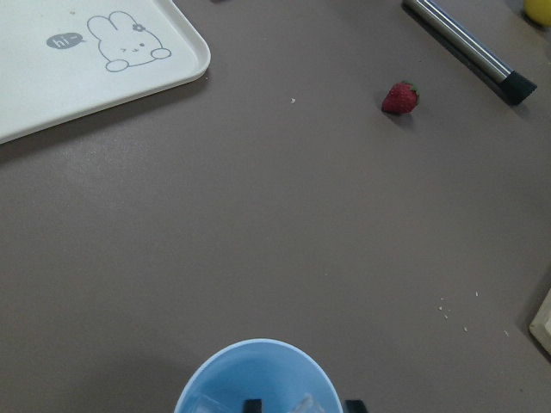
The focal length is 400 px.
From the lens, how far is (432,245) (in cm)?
35.3

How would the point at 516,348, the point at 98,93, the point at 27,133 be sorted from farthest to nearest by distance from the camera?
the point at 516,348, the point at 98,93, the point at 27,133

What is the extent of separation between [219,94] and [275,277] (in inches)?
6.74

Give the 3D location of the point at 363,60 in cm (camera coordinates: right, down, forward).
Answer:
(9.8, -16.6, 44.7)

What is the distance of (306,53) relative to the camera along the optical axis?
0.420m

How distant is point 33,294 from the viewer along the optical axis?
0.233 metres

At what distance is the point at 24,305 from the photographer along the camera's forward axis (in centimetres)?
22.9

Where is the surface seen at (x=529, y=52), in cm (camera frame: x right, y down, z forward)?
(37.8, -23.3, 59.5)

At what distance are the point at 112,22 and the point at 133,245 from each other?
0.687ft

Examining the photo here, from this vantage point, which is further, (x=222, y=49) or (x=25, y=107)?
(x=222, y=49)

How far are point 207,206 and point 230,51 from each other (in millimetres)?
172

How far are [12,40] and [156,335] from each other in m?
0.252

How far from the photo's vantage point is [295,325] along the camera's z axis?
27.7cm

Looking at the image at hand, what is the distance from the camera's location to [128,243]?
26.5 centimetres

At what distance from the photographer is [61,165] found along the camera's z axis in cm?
27.5

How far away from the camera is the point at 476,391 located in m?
0.300

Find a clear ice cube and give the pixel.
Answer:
(306, 403)

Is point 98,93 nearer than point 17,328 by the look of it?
No
